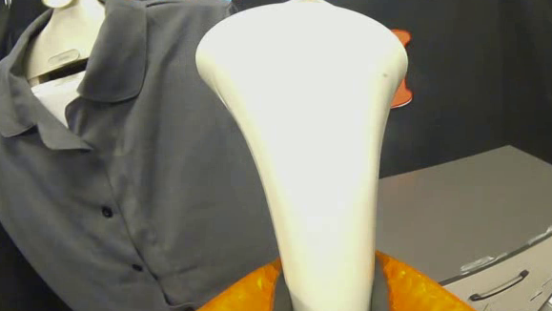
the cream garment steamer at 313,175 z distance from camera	4.2 in
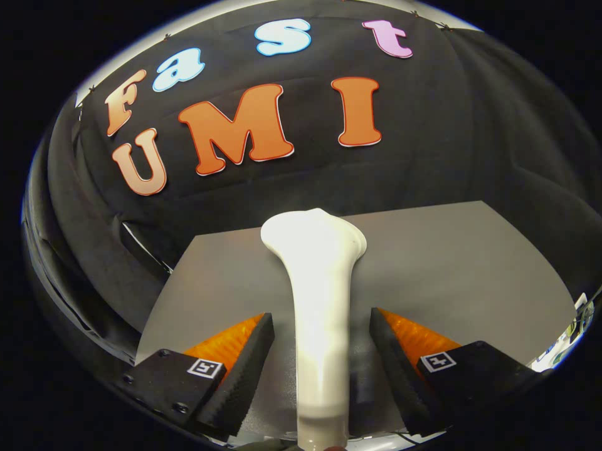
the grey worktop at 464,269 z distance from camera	5.5 in
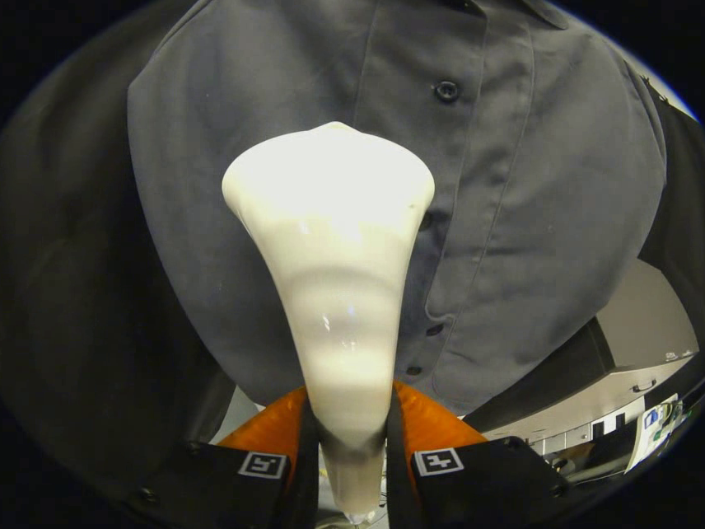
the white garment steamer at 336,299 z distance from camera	4.0 in
